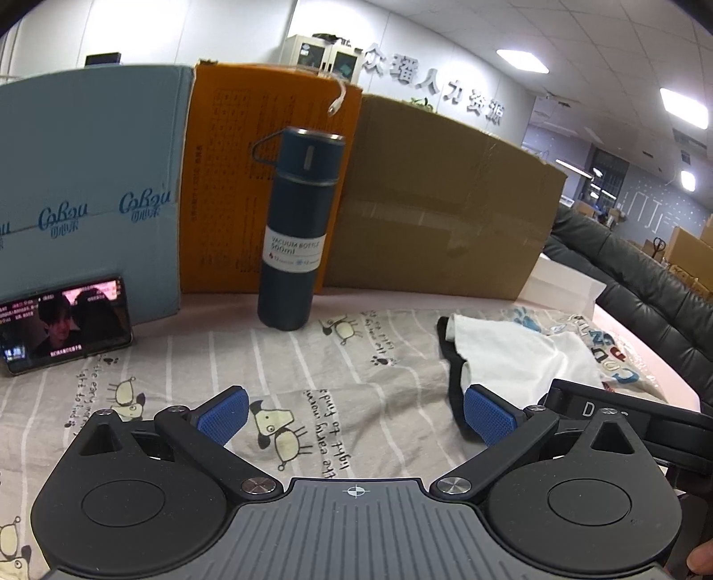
As the crow flies, the sheet near [268, 357] to the blue box near [89, 179] is 258 mm.
Going straight from the orange box near [223, 188] to the dark blue vacuum bottle near [299, 228] covers 117 mm.
The dark blue vacuum bottle near [299, 228] appears at a camera distance of 324 mm.
The white garment near [526, 353] is at a depth of 397 mm.
The range from the camera to the blue box near [89, 179] is 211 mm.
Comparing the orange box near [223, 188] with the surface at [407, 68], the nearer to the camera is the orange box near [223, 188].
